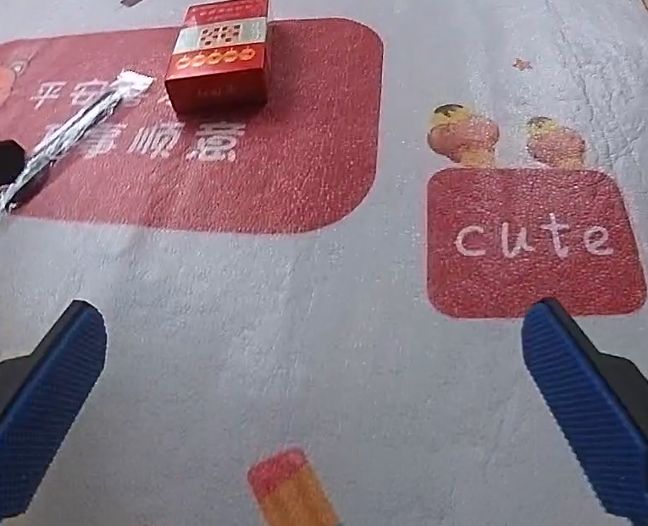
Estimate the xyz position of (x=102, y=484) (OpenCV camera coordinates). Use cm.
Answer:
(-7.9, 8.5, 16.8)

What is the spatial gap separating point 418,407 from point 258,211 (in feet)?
0.366

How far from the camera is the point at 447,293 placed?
199 mm

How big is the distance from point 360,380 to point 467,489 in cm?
5.5

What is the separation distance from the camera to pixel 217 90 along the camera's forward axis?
266 millimetres

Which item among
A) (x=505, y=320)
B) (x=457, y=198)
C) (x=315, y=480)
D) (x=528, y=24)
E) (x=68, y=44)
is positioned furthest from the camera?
(x=68, y=44)

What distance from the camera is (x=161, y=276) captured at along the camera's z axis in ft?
0.714

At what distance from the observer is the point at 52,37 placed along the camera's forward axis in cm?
35.2

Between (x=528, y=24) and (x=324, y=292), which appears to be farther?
(x=528, y=24)

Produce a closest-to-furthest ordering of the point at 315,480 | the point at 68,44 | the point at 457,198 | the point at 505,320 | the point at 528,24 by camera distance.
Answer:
the point at 315,480 < the point at 505,320 < the point at 457,198 < the point at 528,24 < the point at 68,44

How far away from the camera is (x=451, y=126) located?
0.822ft

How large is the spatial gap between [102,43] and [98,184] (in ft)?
0.503

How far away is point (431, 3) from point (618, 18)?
0.140m

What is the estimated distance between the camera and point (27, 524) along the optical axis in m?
0.157

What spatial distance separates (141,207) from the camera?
240 millimetres

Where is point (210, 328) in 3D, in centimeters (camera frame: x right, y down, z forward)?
(-4.4, 2.7, 20.2)

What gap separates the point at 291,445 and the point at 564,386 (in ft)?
0.342

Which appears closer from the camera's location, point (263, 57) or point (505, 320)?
point (505, 320)

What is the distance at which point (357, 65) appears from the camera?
0.942 ft

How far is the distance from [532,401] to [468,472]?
0.112 feet

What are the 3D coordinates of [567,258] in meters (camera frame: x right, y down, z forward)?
(0.100, 0.001, 0.201)

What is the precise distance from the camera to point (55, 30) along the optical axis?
1.181 feet
